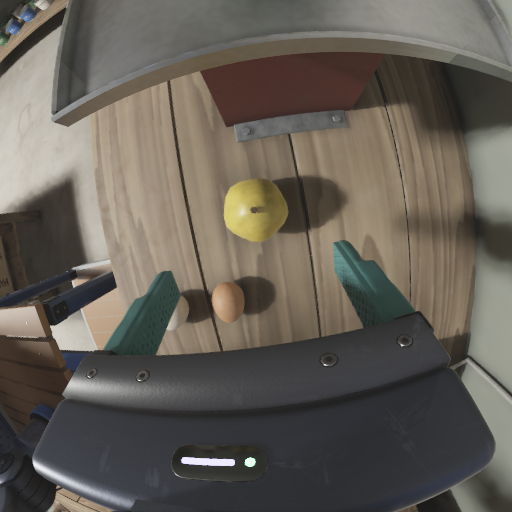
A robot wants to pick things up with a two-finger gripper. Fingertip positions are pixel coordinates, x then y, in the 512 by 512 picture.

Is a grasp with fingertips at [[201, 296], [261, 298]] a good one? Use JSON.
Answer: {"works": true}

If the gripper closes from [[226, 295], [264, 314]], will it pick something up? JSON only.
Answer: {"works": false, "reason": "finger_hits_object"}

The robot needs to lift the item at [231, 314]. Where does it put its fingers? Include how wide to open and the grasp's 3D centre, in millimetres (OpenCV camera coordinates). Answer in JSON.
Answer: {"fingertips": [[209, 299], [252, 297]], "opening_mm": 60, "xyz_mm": [-34, 57, 329]}

